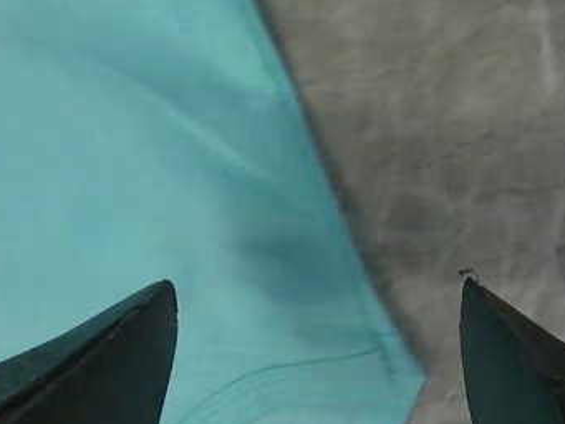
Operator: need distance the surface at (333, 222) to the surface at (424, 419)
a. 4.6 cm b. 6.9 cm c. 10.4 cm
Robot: b.
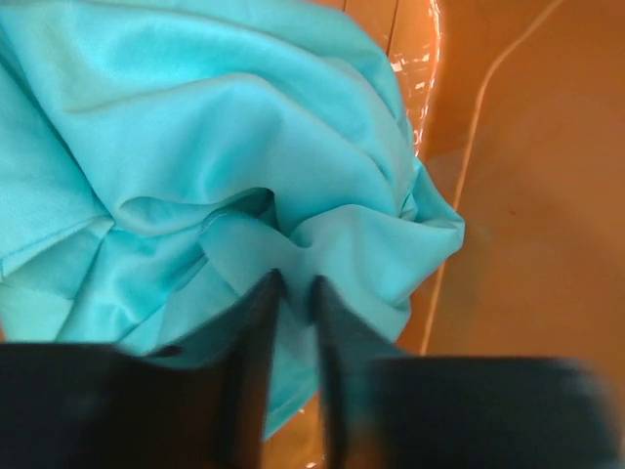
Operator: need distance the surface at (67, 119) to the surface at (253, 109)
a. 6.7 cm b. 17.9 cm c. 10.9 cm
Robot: a.
